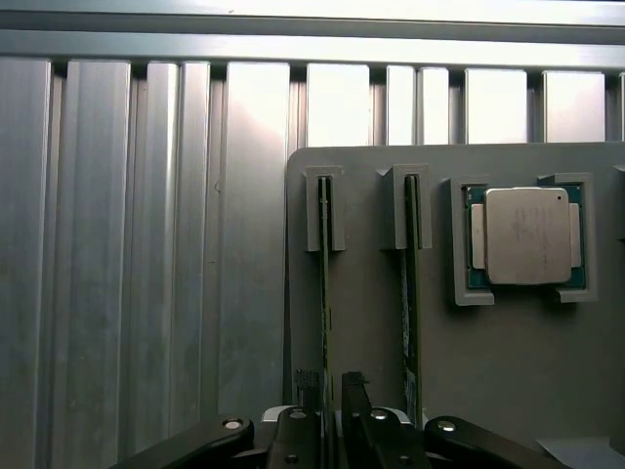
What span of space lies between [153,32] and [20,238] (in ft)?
0.40

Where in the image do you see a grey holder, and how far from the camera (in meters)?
(372, 321), 0.179 meters

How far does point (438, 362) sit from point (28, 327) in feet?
0.65

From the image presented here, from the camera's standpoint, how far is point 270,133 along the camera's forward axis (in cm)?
19.0

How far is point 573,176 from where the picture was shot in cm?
17.3

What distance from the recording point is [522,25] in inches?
7.65

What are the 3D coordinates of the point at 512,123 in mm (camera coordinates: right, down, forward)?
(101, -58, 192)

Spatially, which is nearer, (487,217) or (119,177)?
(487,217)

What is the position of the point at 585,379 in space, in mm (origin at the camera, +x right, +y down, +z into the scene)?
(130, 67, 181)

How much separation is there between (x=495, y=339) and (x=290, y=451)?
0.13 m

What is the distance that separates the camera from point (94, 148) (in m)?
0.19

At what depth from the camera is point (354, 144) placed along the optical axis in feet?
0.62

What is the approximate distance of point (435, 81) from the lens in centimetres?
19.3

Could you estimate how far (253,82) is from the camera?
0.19 m

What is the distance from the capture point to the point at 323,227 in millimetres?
157

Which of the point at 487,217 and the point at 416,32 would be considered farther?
the point at 416,32

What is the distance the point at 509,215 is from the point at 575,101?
80 millimetres
